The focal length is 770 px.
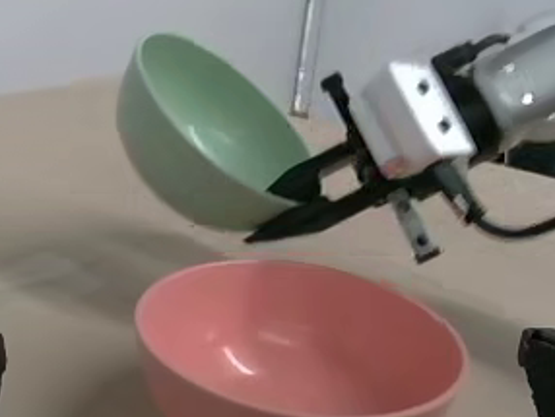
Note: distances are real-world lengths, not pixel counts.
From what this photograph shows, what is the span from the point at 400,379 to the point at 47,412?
0.158 meters

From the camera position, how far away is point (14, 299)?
1.375 feet

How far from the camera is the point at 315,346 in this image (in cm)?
37.4

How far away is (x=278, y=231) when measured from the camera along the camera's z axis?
422 millimetres

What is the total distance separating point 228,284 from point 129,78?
12.4 centimetres

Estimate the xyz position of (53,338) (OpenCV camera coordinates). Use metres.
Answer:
(-0.116, 0.067, 0.384)

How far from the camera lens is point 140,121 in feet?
1.297

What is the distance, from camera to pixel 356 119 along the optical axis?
397mm

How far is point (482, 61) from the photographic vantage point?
0.400 m

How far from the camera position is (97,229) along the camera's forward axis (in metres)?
0.530

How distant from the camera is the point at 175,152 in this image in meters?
0.389

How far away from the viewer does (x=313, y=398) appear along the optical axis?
0.349m

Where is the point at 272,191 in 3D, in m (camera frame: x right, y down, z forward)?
(-0.003, -0.009, 0.421)

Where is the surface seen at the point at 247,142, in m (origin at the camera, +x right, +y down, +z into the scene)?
(-0.020, -0.041, 0.492)
